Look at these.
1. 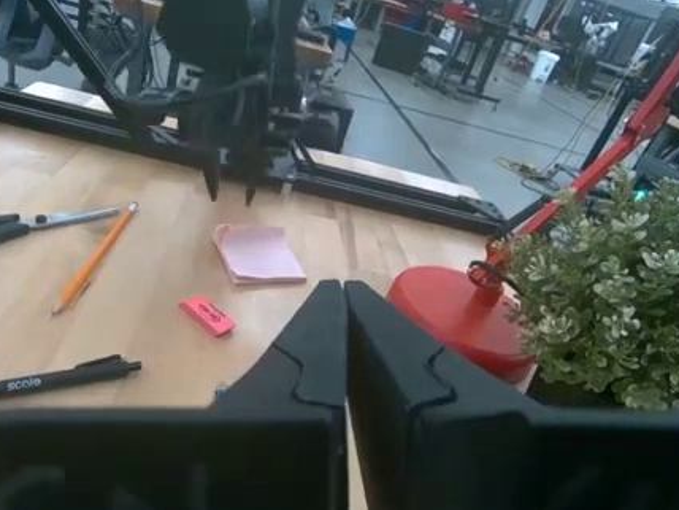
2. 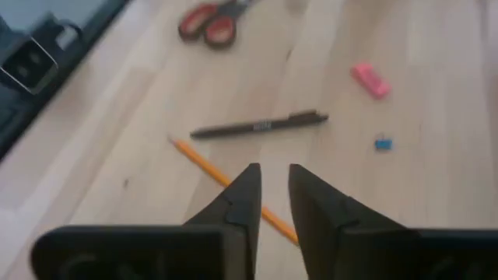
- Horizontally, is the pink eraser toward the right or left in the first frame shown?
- Left
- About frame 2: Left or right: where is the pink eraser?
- Right
